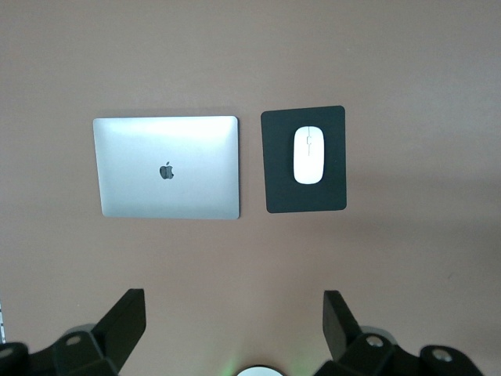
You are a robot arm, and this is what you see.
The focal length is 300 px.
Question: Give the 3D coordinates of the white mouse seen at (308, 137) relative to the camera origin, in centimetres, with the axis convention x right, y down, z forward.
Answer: [10.8, -10.4, 58.7]

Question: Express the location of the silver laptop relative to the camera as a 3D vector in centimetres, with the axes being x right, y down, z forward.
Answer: [-18.1, -4.9, 63.5]

